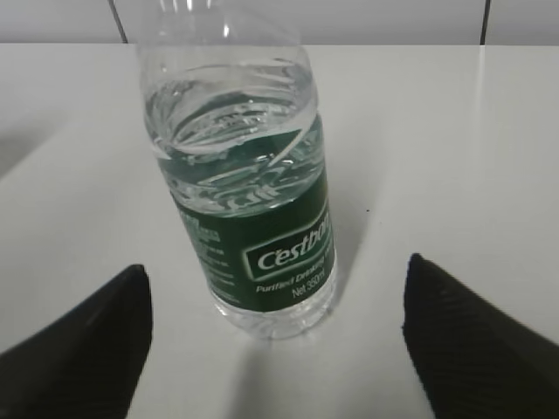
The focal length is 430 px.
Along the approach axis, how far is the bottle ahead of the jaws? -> roughly 3.1cm
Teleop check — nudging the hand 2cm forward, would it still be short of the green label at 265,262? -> yes
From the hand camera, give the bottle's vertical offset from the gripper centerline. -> 3.8cm up
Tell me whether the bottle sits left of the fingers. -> yes
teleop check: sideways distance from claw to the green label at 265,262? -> 0.4cm left
